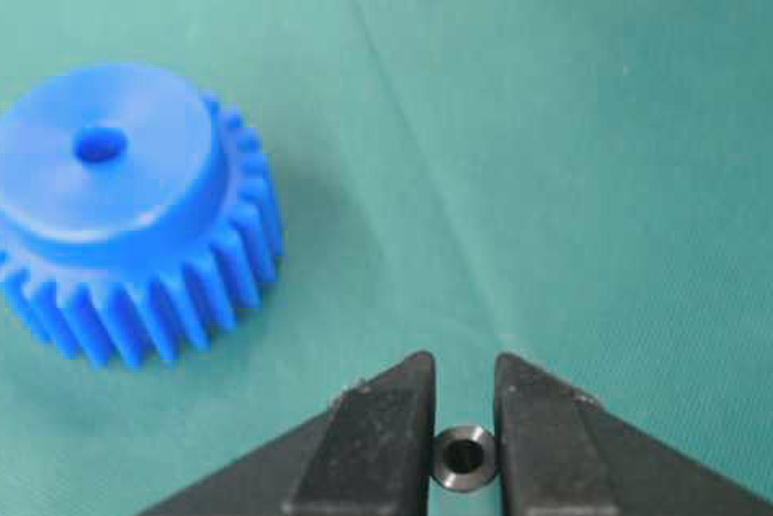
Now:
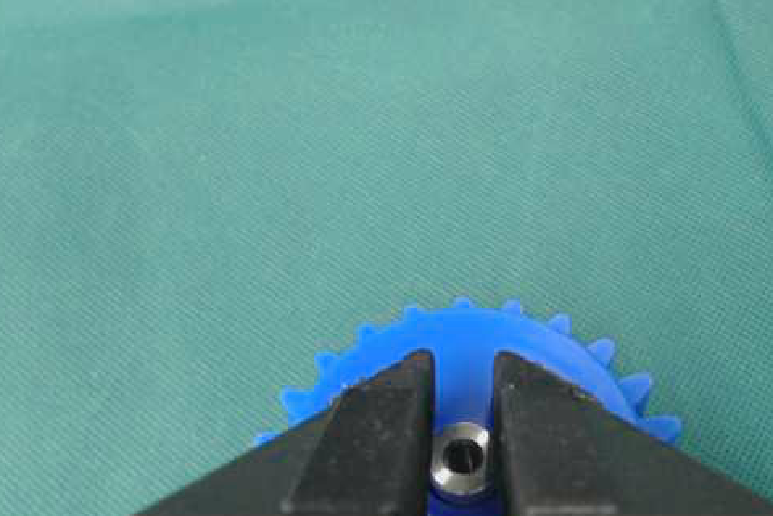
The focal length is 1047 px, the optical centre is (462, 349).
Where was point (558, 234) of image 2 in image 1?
[210, 69]
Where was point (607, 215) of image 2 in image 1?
[245, 55]
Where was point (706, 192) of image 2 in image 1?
[312, 35]
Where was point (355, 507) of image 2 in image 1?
on the gripper
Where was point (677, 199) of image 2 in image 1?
[293, 41]
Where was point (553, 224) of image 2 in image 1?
[207, 64]
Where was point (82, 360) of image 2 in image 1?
out of view
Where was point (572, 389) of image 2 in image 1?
on the gripper
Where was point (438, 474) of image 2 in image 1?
moved
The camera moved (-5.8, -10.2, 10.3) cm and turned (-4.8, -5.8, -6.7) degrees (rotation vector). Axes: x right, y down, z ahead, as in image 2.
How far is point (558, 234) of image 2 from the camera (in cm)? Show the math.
Same point in image 1: (210, 69)
Lens distortion: small
Without the rotation = (210, 69) rotated by (4.8, 5.8, 6.7) degrees = (354, -43)
Shift in y = -43 - 234 = -277 px
Pixels from centre = -43 - 349 = -392 px
Depth = (focal length * move down - pixels from centre * move ahead) / shift = (1047 * (-10.2) - (-392) * 10.3) / (-277) = (-10679.4 - (-4037.6)) / (-277) = -6641.8 / (-277) = 24.0 cm
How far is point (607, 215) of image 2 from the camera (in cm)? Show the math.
Same point in image 1: (245, 55)
Lens distortion: small
Without the rotation = (245, 55) rotated by (4.8, 5.8, 6.7) degrees = (390, -55)
Shift in y = -55 - 215 = -270 px
Pixels from centre = -55 - 349 = -404 px
Depth = (focal length * move down - pixels from centre * move ahead) / shift = (1047 * (-10.2) - (-404) * 10.3) / (-270) = (-10679.4 - (-4161.2)) / (-270) = -6518.2 / (-270) = 24.1 cm
